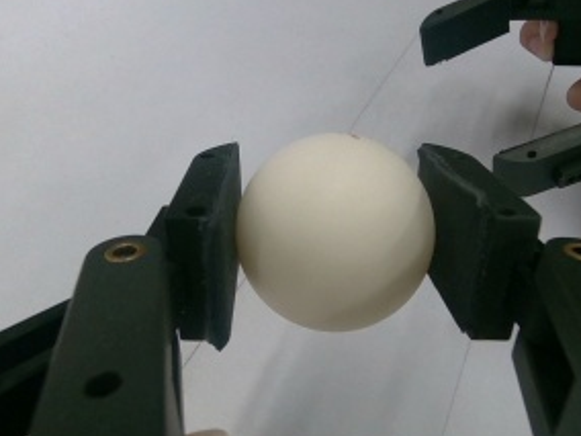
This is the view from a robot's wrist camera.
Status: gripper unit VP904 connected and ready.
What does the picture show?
A cream-white ball is held between two dark gripper jaws above a pale surface, with part of another dark gripper and some fingertips at the upper right.
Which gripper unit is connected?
Unit VP904.
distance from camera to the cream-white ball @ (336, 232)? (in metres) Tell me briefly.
Its depth is about 0.070 m.
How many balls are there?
Just one.
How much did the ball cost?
Can't tell from the photo.
